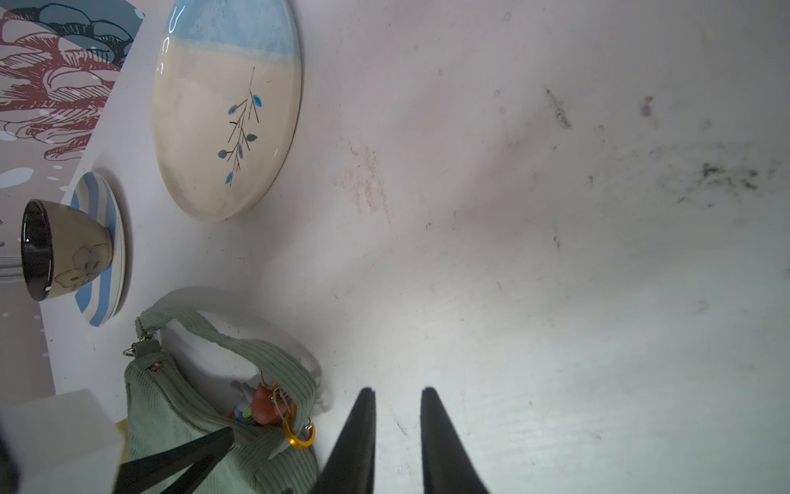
The strap at x=264, y=354, left of the hand or right of it? Tell me briefly. -> I'd say left.
how should the end effector move to reach the bag at x=171, y=415, relative to itself
Tell me briefly. -> Approximately 210mm to the left, 159mm down and 99mm forward.
would 60mm of forward travel leave the gripper short of the strap at x=264, y=354 -> yep
